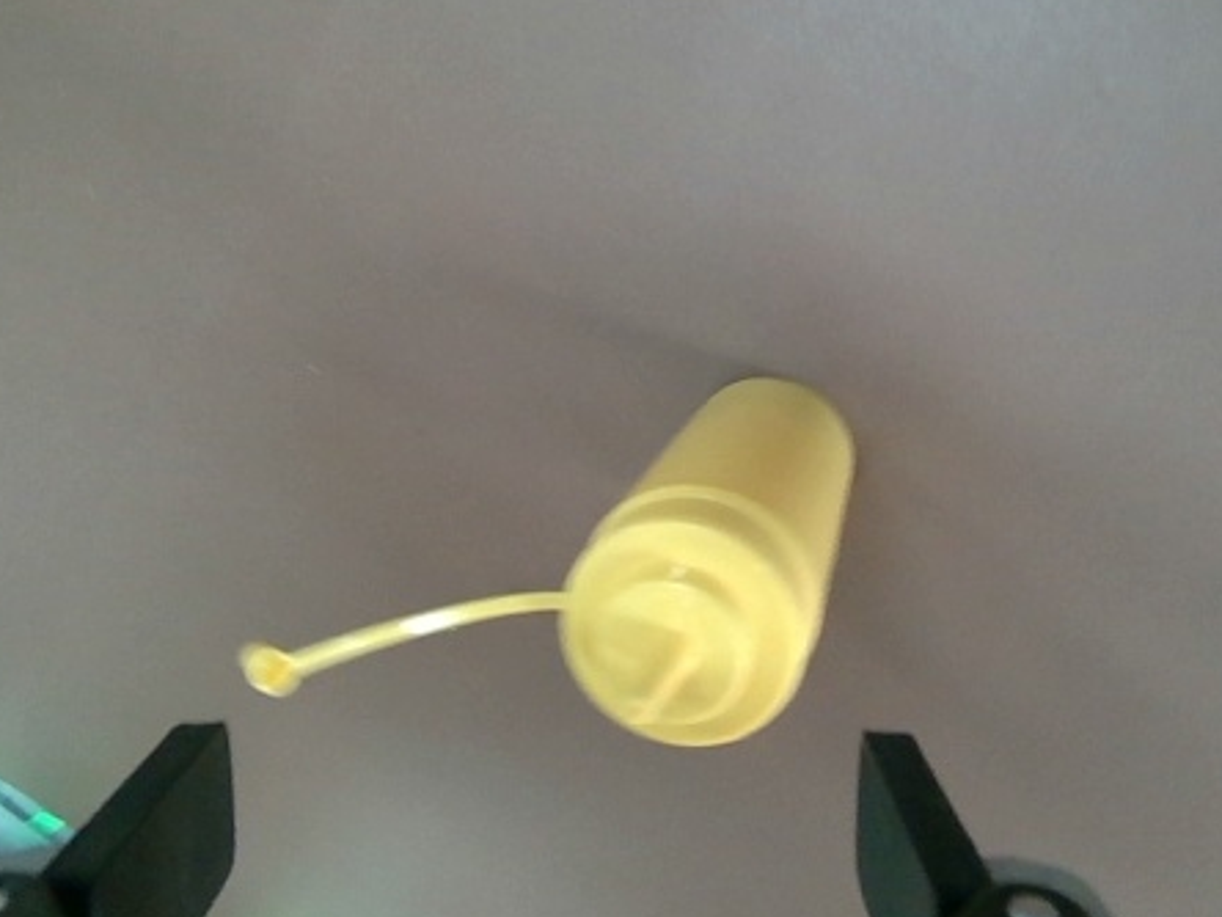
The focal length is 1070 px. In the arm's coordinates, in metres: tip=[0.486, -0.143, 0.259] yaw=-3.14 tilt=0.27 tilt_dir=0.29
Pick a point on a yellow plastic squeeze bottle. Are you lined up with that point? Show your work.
Yellow plastic squeeze bottle: at (689, 607)
Where the gripper would land: (679, 540)
Error right in the image ≈ 0.003 m
Error up in the image ≈ -0.015 m
Image right, in the arm's axes = (cos(yaw), sin(yaw)) = (cos(-3.14), sin(-3.14)) = (-1.000, -0.002)
Image up, in the arm's axes = (-sin(yaw), cos(yaw)) = (0.002, -1.000)
Move = error right × image right + error up × image up = 0.003 × (-1.000, -0.002) + (-0.015) × (0.002, -1.000) = (-0.003, 0.015) m
Goal = tip + move = (0.486, -0.143) + (-0.003, 0.015) = (0.483, -0.128) m
Length of the move = √((-0.003)² + 0.015²) = 0.015 m
Lined up (within 0.02 m)? 0.015 < 0.02, so yes
